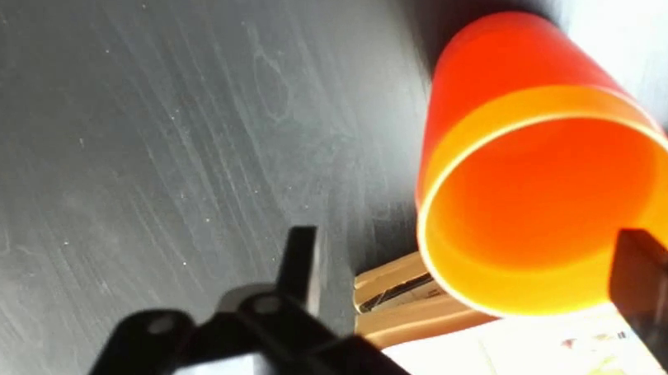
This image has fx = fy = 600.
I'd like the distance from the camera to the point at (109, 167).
Estimated at 30.0 cm.
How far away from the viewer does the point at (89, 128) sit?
Somewhere near 28.7 cm.
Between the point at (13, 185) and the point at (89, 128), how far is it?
About 5.9 cm.
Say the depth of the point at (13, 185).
The point at (13, 185) sits about 31.1 cm away.
